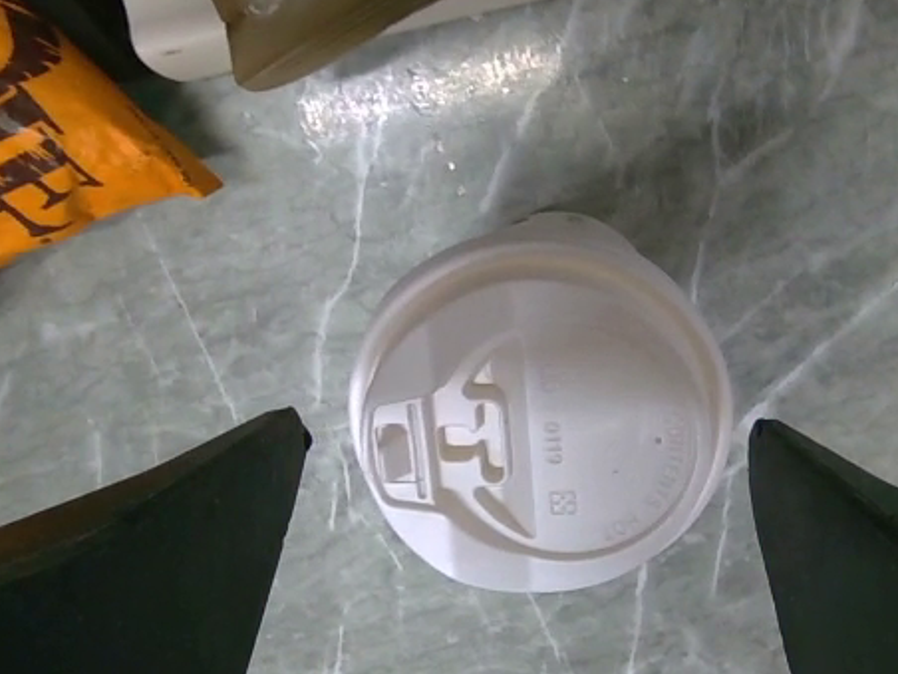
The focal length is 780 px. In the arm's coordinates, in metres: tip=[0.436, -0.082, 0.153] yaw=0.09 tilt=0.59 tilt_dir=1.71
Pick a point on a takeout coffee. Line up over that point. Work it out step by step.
Takeout coffee: at (557, 382)
Where the gripper would land: (531, 388)
Offset right in the picture ~ 0.006 m
Offset up in the picture ~ 0.001 m
Picture right, in the arm's axes = (cos(yaw), sin(yaw)) = (cos(0.09), sin(0.09)) = (0.996, 0.090)
Picture up, in the arm's axes = (-sin(yaw), cos(yaw)) = (-0.090, 0.996)
Move = offset right * picture right + offset up * picture up = 0.006 * (0.996, 0.090) + 0.001 * (-0.090, 0.996) = (0.006, 0.002) m
Target = tip + move = (0.436, -0.082) + (0.006, 0.002) = (0.442, -0.080) m
Length of the move = sqrt(0.006**2 + 0.002**2) = 0.006 m
Lined up before moving (within 0.02 m)? 0.006 < 0.02, so yes
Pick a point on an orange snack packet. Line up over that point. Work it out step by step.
Orange snack packet: at (20, 193)
Where the gripper would land: (531, 388)
Offset right in the picture ~ -0.164 m
Offset up in the picture ~ 0.033 m
Picture right, in the arm's axes = (cos(yaw), sin(yaw)) = (cos(0.09), sin(0.09)) = (0.996, 0.090)
Picture up, in the arm's axes = (-sin(yaw), cos(yaw)) = (-0.090, 0.996)
Move = offset right * picture right + offset up * picture up = -0.164 * (0.996, 0.090) + 0.033 * (-0.090, 0.996) = (-0.166, 0.018) m
Target = tip + move = (0.436, -0.082) + (-0.166, 0.018) = (0.270, -0.064) m
Length of the move = sqrt((-0.166)**2 + 0.018**2) = 0.167 m
Lined up before moving (within 0.02 m)? 0.167 >= 0.02, so no
